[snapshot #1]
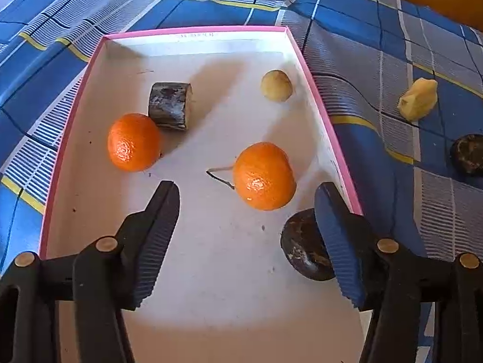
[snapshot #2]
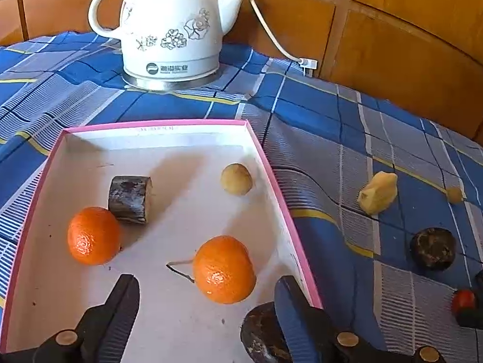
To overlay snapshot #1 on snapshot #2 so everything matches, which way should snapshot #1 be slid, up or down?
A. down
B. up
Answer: A.
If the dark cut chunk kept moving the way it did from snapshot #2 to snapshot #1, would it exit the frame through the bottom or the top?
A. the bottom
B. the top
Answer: B.
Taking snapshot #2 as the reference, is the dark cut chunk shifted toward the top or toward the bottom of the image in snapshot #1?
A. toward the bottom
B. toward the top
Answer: B.
